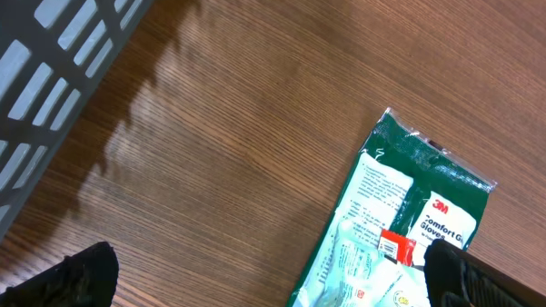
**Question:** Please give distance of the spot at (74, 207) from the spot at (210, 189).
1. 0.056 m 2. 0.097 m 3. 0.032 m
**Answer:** 2. 0.097 m

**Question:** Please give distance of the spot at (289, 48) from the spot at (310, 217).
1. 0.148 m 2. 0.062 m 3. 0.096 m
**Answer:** 1. 0.148 m

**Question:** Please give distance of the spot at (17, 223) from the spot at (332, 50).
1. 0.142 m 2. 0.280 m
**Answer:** 2. 0.280 m

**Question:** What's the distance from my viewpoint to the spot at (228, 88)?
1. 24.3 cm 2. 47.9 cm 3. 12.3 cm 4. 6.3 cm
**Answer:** 1. 24.3 cm

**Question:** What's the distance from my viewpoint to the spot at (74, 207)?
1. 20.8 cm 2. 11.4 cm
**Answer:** 1. 20.8 cm

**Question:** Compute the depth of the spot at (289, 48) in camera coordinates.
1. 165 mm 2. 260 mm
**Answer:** 2. 260 mm

